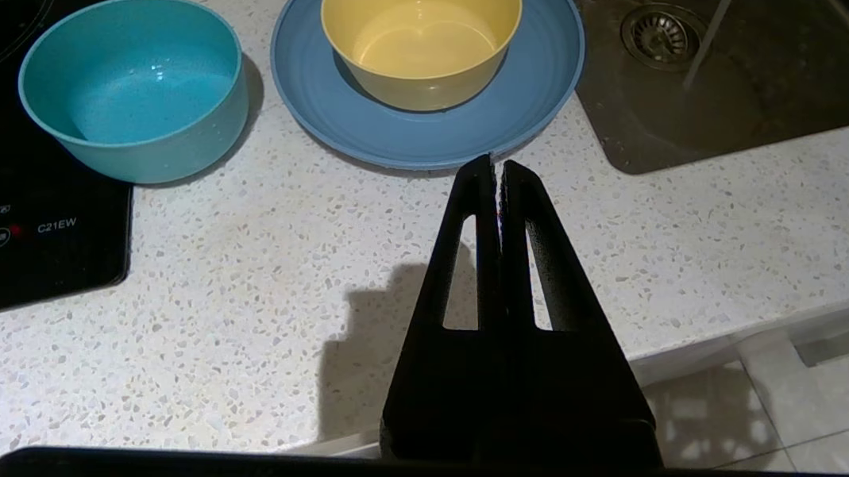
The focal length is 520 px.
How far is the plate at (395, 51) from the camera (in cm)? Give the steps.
Actual span ≈ 20.0 cm
Edges: (271, 51), (583, 51)
Apparent span = 583 - 271 = 312 px
Distance = focal length · actual span / apparent span = 520 · 20.0 / 312 = 33.3 cm
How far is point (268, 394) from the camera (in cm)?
26.3
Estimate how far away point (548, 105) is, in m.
0.328
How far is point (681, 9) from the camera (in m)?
0.672
